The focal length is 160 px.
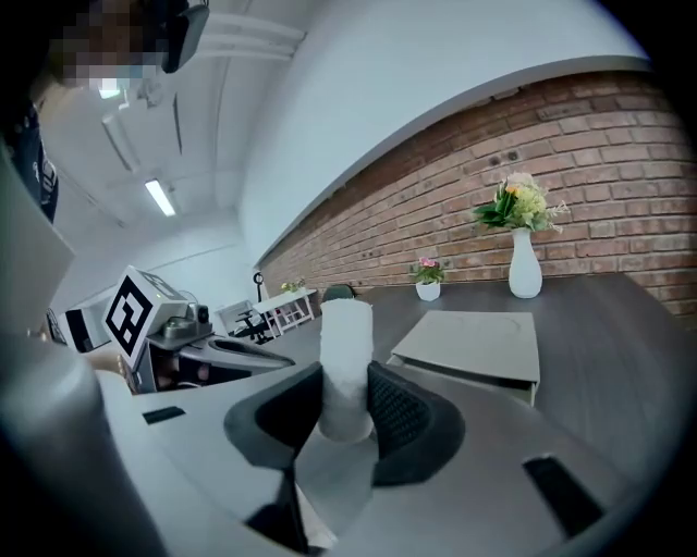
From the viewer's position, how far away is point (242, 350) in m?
0.163

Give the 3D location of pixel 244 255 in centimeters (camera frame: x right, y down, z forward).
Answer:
(-239.7, -57.9, 340.1)

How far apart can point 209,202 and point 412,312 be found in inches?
170.83

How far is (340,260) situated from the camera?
49.39 inches

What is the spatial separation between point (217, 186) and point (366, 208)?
3314 mm

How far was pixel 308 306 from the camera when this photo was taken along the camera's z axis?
165.6 centimetres

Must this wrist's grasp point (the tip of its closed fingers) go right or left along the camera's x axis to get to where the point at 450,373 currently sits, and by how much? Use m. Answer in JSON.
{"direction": "right", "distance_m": 0.184}

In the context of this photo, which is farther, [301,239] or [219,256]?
[219,256]

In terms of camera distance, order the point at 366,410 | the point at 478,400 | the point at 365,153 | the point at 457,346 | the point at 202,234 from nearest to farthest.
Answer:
the point at 366,410, the point at 478,400, the point at 457,346, the point at 365,153, the point at 202,234

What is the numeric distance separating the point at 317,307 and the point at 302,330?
3.585 ft

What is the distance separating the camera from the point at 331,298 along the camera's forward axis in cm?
138.7

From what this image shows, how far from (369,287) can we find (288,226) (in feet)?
3.211

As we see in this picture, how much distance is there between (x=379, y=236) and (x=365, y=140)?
500 millimetres

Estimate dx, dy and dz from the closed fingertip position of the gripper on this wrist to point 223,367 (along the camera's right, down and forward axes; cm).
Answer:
(-10.0, 2.2, 0.5)

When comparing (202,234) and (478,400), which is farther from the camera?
(202,234)

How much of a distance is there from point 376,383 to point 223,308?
399.6cm

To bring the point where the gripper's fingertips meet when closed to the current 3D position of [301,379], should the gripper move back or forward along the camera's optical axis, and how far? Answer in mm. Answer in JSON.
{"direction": "back", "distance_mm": 28}

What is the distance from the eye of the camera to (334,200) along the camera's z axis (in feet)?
3.577

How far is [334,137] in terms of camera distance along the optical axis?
740 mm

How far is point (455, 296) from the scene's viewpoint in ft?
1.794

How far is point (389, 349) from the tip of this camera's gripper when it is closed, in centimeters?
32.3

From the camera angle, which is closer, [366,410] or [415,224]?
[366,410]

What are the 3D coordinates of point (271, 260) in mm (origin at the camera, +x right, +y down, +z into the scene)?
(-1313, -336, 2647)

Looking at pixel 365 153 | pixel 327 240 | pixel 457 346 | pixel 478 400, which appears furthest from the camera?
pixel 327 240

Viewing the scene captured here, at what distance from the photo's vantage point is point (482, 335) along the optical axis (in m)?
0.244

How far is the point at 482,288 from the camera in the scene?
1.695 feet

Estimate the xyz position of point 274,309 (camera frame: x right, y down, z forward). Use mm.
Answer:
(-699, 278, 1473)
